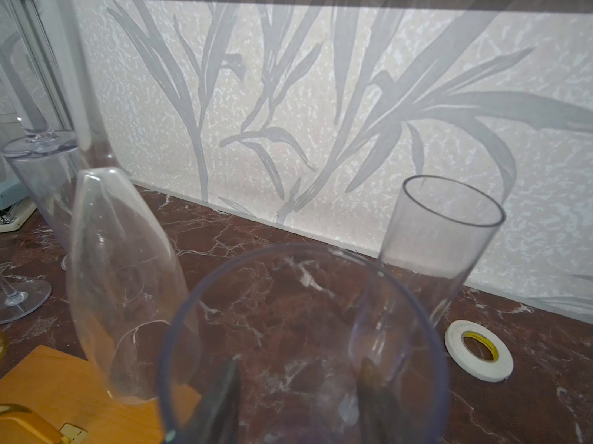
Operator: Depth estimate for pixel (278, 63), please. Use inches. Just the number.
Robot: 16.3
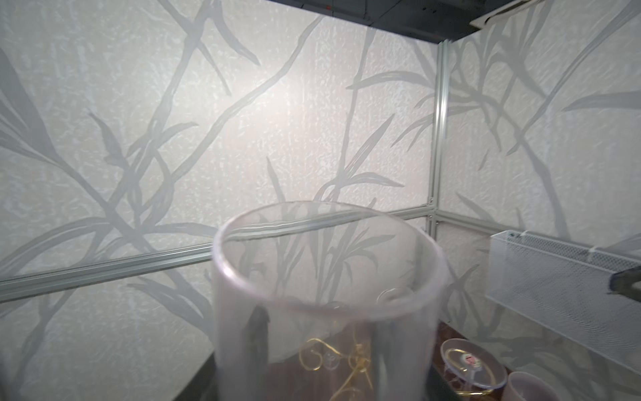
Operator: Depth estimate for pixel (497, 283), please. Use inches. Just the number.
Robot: 25.2
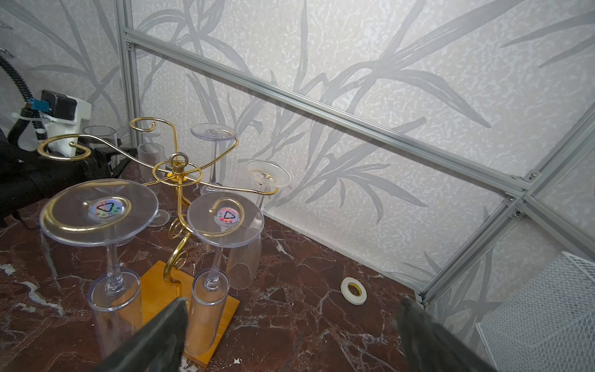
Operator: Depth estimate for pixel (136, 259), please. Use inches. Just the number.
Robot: 19.8
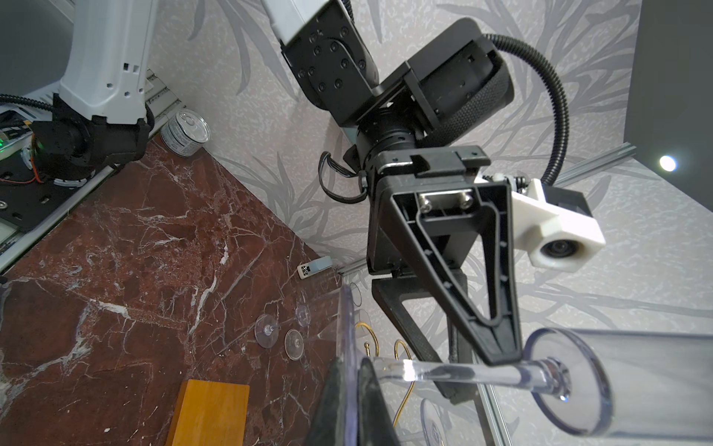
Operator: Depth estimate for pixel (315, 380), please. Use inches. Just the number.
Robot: 25.7
